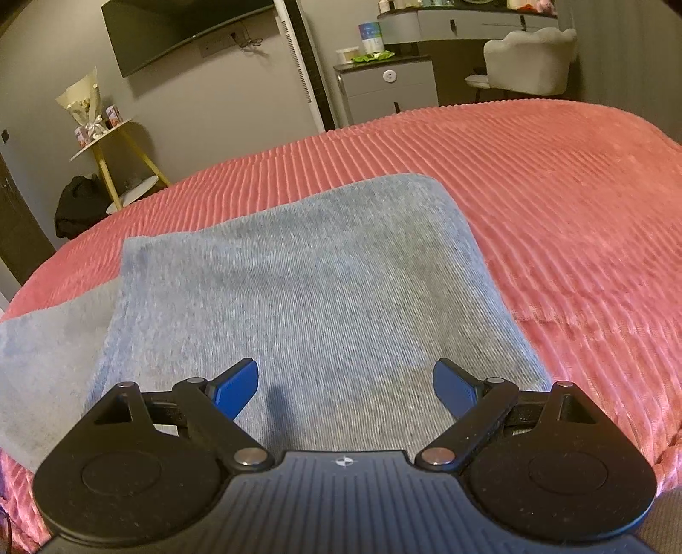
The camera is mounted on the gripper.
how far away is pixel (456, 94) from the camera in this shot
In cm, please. Close to 121.3 centimetres.
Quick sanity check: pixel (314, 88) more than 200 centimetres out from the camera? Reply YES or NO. NO
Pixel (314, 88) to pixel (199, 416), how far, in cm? Approximately 156.2 centimetres.
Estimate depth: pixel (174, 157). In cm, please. The camera is 164.0 centimetres from pixel (174, 157).
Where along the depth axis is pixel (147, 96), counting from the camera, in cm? 133.7 centimetres, roughly.
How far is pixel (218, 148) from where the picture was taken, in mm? Roughly 1666 millimetres.
